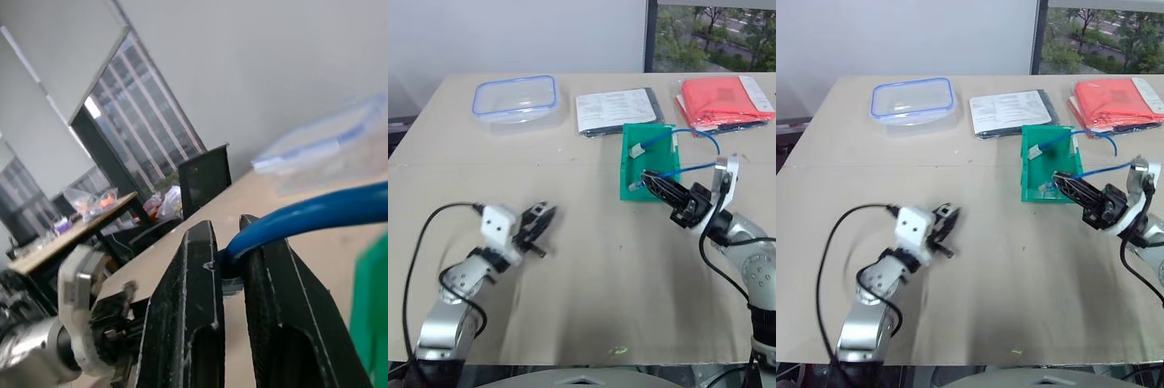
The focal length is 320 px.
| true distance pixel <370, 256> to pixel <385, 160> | 31.3 cm |
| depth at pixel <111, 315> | 26.3 cm |
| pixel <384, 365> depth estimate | 14.9 cm |
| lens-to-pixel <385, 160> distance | 42.1 cm |
